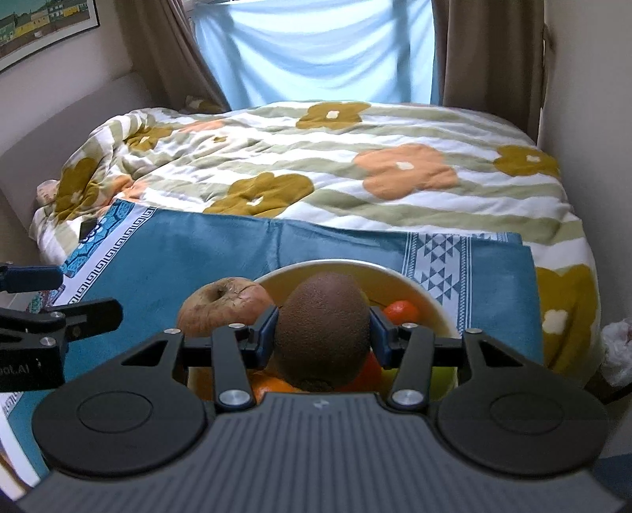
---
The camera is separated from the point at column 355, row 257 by 29.9 centimetres.
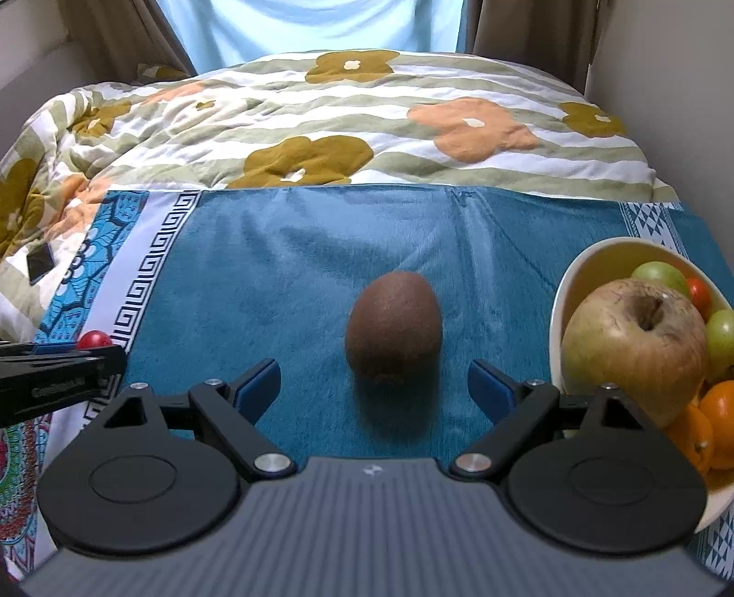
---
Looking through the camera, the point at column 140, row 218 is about 26.0 centimetres away.
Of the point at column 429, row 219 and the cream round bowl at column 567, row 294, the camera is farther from the point at column 429, row 219.
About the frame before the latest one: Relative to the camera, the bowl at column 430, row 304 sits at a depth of 20.6 centimetres.
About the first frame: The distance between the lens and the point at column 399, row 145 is 82.6 centimetres.
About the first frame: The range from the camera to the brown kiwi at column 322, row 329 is 10.9 centimetres.
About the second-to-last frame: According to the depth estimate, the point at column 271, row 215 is 67.1 centimetres from the camera.
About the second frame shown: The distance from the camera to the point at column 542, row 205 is 25.2 centimetres.
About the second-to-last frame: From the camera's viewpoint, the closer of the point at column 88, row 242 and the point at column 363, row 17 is the point at column 88, row 242.
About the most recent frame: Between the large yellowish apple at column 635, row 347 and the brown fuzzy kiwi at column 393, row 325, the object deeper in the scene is the brown fuzzy kiwi.
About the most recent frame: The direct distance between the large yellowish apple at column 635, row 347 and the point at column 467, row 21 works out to 138.0 centimetres.
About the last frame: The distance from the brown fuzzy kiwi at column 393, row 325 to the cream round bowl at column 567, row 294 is 9.7 centimetres.
